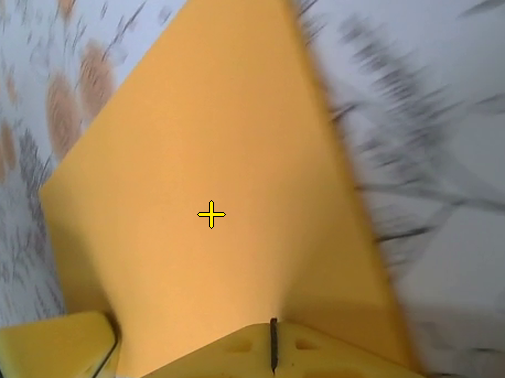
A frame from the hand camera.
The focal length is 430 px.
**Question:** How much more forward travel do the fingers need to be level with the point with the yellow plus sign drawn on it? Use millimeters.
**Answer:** About 24mm, forward only.

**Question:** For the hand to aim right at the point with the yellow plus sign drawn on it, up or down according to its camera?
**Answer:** Up in the wrist-cam view.

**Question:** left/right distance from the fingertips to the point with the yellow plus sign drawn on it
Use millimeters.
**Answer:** Roughly 15mm to the left for the point with the yellow plus sign drawn on it.

